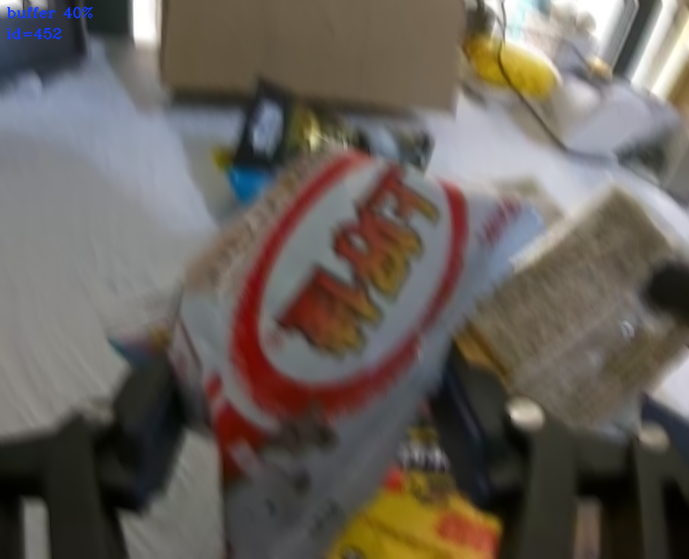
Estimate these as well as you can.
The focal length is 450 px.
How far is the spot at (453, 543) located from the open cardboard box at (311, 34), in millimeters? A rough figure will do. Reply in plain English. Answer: The estimated distance from the open cardboard box at (311, 34) to the spot at (453, 543) is 334 mm.
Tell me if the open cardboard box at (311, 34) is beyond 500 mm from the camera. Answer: No
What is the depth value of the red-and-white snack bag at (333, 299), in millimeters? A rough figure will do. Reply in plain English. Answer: The estimated depth of the red-and-white snack bag at (333, 299) from the camera is 88 mm.
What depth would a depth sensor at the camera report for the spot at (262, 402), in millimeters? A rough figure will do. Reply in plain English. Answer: The depth of the spot at (262, 402) is 83 mm.
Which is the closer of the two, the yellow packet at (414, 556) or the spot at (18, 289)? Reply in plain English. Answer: Of the two, the yellow packet at (414, 556) and the spot at (18, 289), the one nearest the camera is the yellow packet at (414, 556).
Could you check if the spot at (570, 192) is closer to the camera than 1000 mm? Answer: Yes
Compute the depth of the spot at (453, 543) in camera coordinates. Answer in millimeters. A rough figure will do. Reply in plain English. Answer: The range from the camera to the spot at (453, 543) is 143 mm.
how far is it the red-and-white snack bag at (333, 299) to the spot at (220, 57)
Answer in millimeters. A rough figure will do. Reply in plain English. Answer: Going straight from the red-and-white snack bag at (333, 299) to the spot at (220, 57) covers 272 mm.
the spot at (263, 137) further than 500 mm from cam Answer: No
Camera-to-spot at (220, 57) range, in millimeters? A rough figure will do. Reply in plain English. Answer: The picture puts the spot at (220, 57) at a depth of 288 mm.
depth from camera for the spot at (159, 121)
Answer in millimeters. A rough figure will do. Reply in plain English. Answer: The camera's distance to the spot at (159, 121) comes out to 308 mm.
